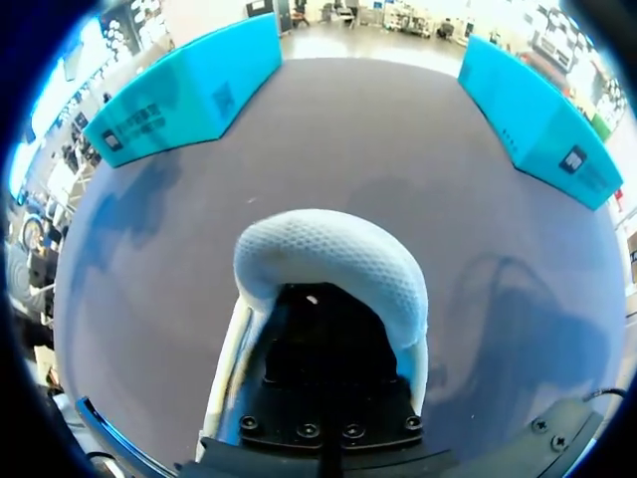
[INFO] distance camera to pixel 218,94 (centimetres): 18.5
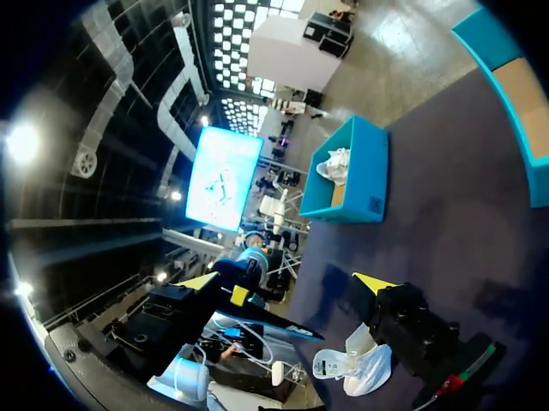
[INFO] distance camera to pixel 176,147 (centimetres): 494.8
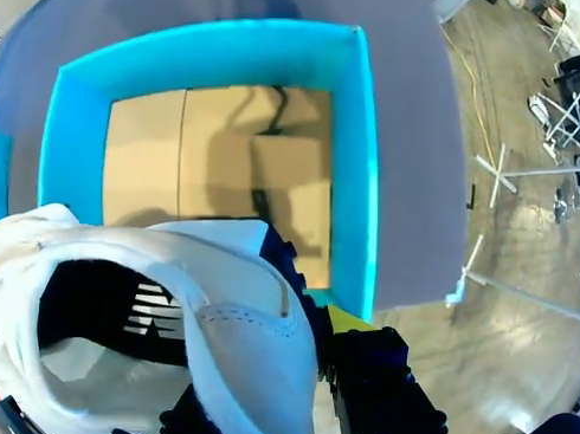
[INFO] distance camera to pixel 461,86 (centimetres): 110.2
